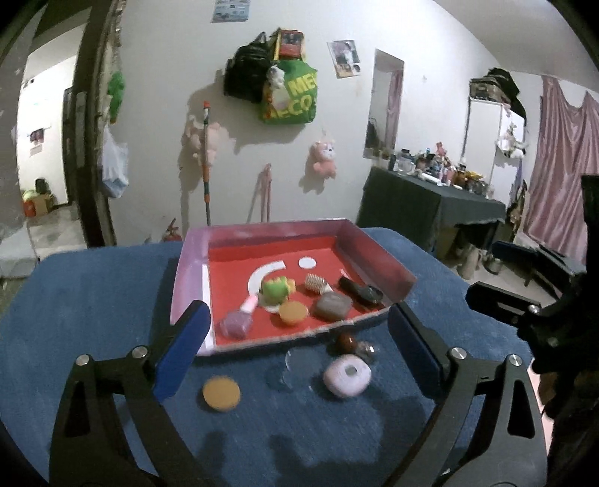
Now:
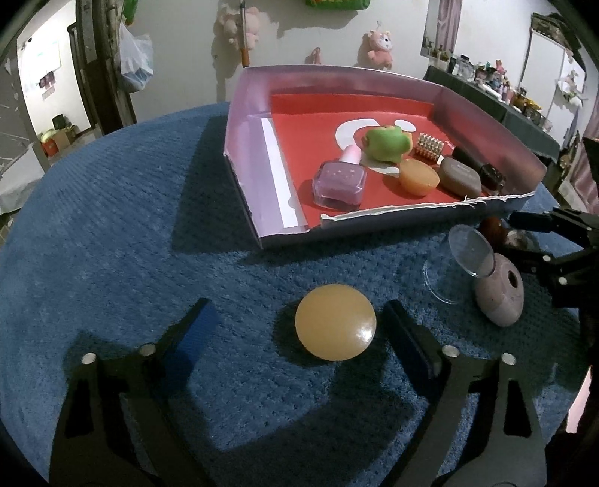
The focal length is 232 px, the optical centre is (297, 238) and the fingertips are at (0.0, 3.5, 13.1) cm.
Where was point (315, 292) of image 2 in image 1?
[212, 381]
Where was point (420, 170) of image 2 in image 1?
[293, 309]
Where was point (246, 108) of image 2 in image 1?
[192, 257]
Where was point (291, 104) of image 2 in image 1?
[223, 254]
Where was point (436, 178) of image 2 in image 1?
[305, 313]
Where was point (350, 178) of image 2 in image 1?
[240, 322]
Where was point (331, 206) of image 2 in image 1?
[231, 336]
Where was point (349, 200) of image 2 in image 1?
[239, 334]
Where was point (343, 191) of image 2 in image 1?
[235, 330]
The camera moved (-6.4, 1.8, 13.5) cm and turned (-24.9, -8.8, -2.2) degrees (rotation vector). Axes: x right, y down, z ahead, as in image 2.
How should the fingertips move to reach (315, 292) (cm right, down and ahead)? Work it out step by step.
Match in image 1: (212, 381)
Lens distortion: too large to triangulate
Estimated depth: about 10.8 cm
Right of the camera = (x - centre x) * depth / focal length = (315 - 297) * 10.8 / 232 = 0.8 cm
Down from the camera = (y - centre y) * depth / focal length = (292 - 238) * 10.8 / 232 = 2.5 cm
Offset = (right, down, depth) - fingertips = (0.8, 2.5, 10.8) - (0.0, 3.5, 13.1) = (0.8, -1.0, -2.3) cm
Between the fingers? maybe
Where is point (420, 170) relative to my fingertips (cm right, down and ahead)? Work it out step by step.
Match in image 1: (293, 309)
Lens distortion: too large to triangulate
Estimated depth: about 17.1 cm
Right of the camera: about 10.5 cm
Down from the camera: about -5.9 cm
Offset = (right, down, depth) - fingertips = (10.5, -5.9, 17.1) - (0.0, 3.5, 13.1) = (10.5, -9.4, 4.0) cm
Between the fingers? no
